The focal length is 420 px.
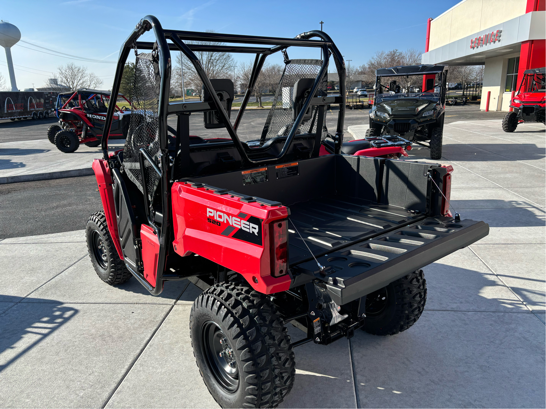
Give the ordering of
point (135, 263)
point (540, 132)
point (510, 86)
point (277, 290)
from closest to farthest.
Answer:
1. point (277, 290)
2. point (135, 263)
3. point (540, 132)
4. point (510, 86)

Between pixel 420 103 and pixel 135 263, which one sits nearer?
pixel 135 263

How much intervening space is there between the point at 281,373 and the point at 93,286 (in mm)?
2763

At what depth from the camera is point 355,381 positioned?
283 cm

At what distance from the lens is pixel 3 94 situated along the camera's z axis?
31422 mm

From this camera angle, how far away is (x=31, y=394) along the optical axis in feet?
9.18

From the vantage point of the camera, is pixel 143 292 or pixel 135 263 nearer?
pixel 135 263

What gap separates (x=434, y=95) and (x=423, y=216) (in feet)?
30.7

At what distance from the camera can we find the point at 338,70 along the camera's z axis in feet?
12.2

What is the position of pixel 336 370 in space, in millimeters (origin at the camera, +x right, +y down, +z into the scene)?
(443, 1168, 2945)

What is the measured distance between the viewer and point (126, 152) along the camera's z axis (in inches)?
136

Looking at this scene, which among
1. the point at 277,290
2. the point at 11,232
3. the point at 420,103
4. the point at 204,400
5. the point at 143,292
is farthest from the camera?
the point at 420,103

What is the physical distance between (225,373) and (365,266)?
3.82 feet

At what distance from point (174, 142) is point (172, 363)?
1810 mm

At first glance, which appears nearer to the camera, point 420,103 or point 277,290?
point 277,290

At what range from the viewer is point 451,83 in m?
71.6

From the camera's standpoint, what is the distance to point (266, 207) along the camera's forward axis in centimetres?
213

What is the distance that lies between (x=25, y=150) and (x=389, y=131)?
43.6 feet

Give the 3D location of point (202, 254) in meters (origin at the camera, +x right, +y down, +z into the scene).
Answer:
(-0.42, 0.30, 2.52)

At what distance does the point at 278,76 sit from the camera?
407 cm

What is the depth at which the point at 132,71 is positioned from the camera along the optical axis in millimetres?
3605

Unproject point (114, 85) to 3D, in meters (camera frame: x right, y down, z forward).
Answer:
(-1.24, -0.93, 3.29)

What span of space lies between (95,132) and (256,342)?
555 inches
